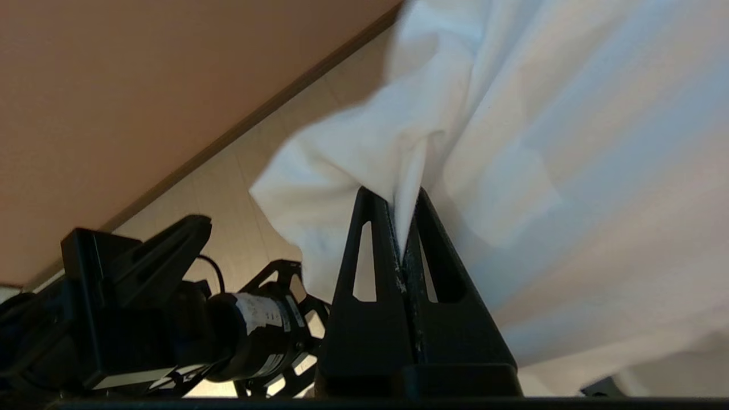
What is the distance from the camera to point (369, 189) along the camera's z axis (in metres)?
0.13
